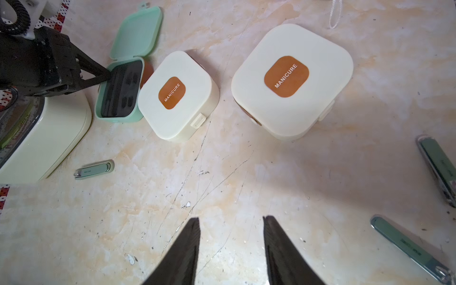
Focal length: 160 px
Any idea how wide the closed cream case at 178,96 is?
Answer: ~10.8 centimetres
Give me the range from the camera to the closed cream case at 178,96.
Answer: ~22.8 centimetres
